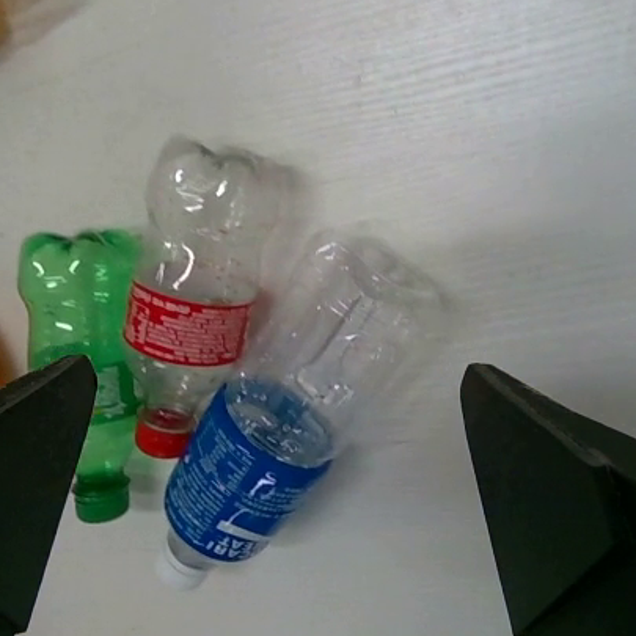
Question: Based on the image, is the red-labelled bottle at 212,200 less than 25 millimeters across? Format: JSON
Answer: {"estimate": false}

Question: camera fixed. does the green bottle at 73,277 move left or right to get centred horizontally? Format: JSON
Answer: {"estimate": "right"}

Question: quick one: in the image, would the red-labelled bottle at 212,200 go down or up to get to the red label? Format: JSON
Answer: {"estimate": "down"}

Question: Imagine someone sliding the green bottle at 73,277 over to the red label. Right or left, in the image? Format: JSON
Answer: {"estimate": "right"}

